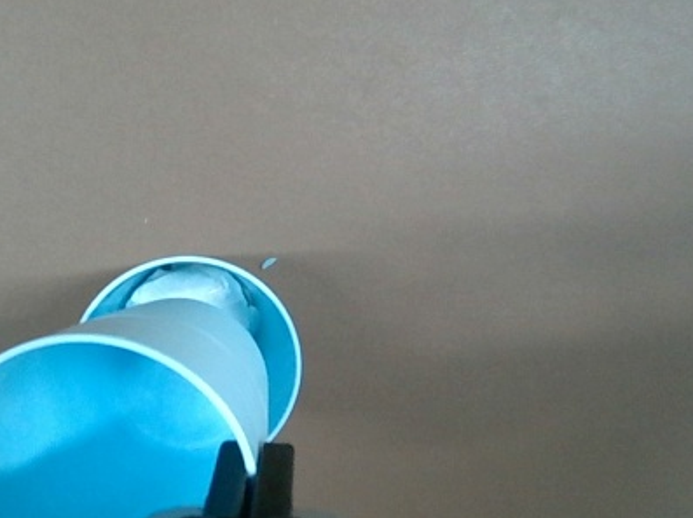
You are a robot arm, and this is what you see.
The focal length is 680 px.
(1) How far does the surface at x=39, y=489 sit from the held blue cup at x=95, y=436 in mm?
Solution: 28
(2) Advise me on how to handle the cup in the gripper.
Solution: Grip the rim gently and keep it steady.
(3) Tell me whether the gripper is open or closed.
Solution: Closed on the cup's rim.
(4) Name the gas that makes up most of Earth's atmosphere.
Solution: Nitrogen.
(5) What distance separates the surface at x=590, y=77 from the camera in mm?
Solution: 326
(6) How far away does the held blue cup at x=95, y=436 sit from the point where this was shot in mm?
Solution: 196
(7) I'm trying to figure out if the surface at x=39, y=489 or the surface at x=580, y=272 is closer to the camera. Which?
Solution: surface at x=39, y=489
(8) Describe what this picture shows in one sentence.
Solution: A dark gripper holds a blue cup by its rim over another blue cup with something pale inside, on a plain brown surface.
